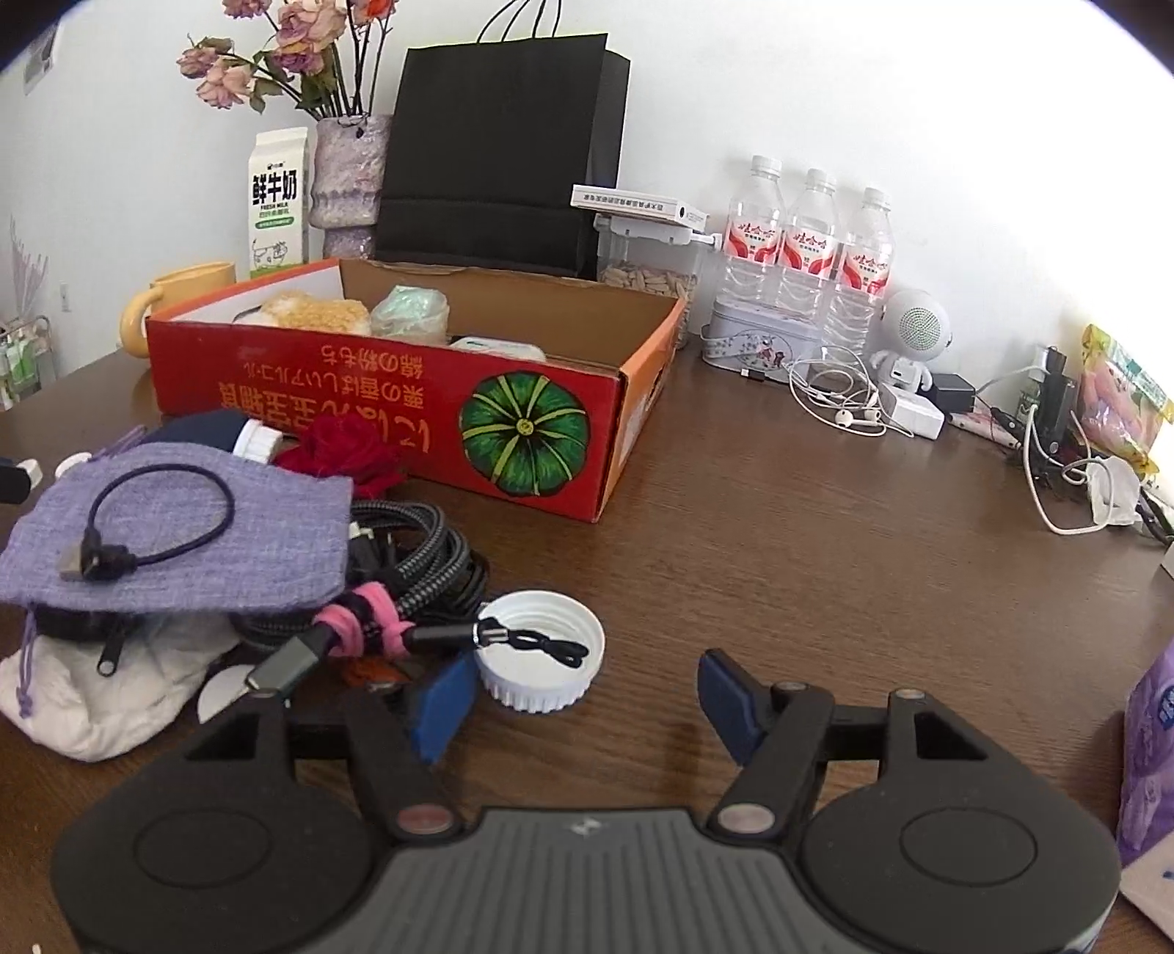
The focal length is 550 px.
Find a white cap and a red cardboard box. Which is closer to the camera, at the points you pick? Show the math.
White cap: at (523, 680), depth ~ 14.0 cm
Red cardboard box: at (544, 435), depth ~ 22.9 cm
Comparison: 14.0 < 22.9
Closer to the camera: white cap
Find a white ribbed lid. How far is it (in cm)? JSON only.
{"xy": [258, 442], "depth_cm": 20.3}
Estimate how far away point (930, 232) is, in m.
0.47
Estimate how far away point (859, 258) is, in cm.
47.4
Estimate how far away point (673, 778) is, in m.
0.15
